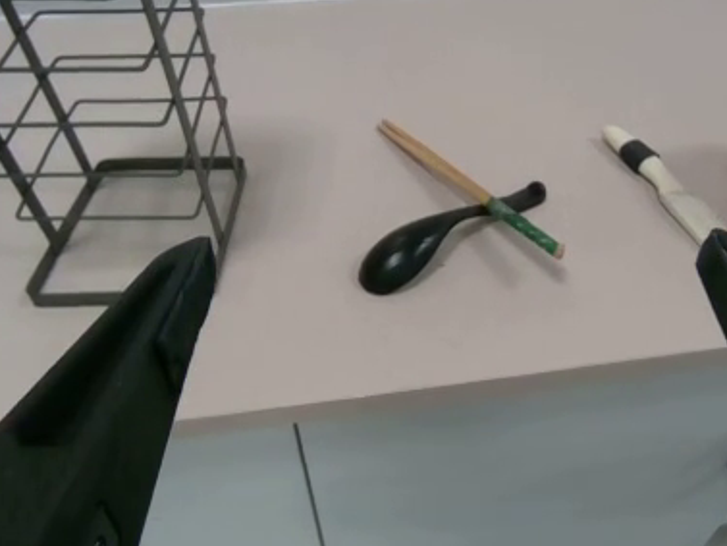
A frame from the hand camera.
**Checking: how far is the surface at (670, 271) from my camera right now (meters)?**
It's about 0.404m away.

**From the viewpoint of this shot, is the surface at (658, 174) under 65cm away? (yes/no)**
yes

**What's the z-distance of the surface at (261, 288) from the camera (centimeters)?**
Around 41.3cm.

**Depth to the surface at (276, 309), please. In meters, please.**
Depth: 0.397m.

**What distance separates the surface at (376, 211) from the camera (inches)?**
I'd say 18.4in.

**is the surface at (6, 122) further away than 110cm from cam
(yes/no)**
no

